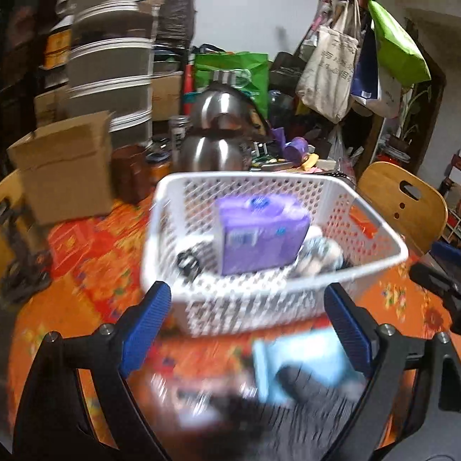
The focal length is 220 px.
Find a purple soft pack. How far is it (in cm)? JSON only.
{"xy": [262, 236], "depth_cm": 27.1}
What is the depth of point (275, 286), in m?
0.170
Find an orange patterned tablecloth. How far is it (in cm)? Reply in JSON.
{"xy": [86, 270], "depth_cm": 28.2}
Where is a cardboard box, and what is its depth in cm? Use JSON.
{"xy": [65, 167], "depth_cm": 29.0}
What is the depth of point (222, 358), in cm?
22.3
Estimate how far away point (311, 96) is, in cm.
74.4
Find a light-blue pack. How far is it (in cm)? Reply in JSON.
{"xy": [299, 358], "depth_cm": 18.8}
